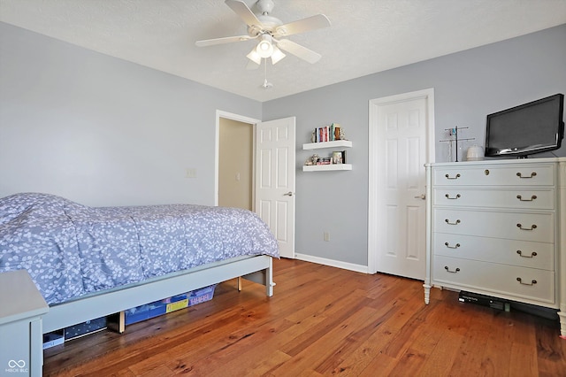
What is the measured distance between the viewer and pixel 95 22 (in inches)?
93.6

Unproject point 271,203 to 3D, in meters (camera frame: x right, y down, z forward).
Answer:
(-0.16, 0.22, 4.30)

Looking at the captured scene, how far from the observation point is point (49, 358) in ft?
5.39

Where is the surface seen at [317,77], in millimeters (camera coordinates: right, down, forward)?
(414, -1349, 3535)

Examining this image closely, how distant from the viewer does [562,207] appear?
198cm

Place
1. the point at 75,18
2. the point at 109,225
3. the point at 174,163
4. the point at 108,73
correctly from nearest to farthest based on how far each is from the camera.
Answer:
the point at 109,225
the point at 75,18
the point at 108,73
the point at 174,163

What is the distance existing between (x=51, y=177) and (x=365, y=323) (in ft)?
9.70

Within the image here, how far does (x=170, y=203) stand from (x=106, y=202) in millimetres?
676

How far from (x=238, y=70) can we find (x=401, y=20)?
1.77 meters

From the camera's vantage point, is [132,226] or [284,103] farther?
[284,103]

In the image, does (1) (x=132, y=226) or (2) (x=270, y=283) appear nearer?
(1) (x=132, y=226)

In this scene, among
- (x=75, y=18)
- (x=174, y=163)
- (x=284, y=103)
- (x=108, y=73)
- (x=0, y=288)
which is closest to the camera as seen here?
(x=0, y=288)

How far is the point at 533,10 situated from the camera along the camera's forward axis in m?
2.16

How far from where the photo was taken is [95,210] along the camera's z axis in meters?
2.22

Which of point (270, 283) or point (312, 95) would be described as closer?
point (270, 283)

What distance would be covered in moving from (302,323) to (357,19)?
2350 mm

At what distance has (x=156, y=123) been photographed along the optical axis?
132 inches

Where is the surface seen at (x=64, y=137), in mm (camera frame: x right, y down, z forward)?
(-2040, -474, 2711)

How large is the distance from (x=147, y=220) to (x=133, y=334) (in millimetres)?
776

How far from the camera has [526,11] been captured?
2.17 meters

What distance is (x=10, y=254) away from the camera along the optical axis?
1358 mm

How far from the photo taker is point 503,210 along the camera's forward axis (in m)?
2.21

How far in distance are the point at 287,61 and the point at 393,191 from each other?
6.09ft
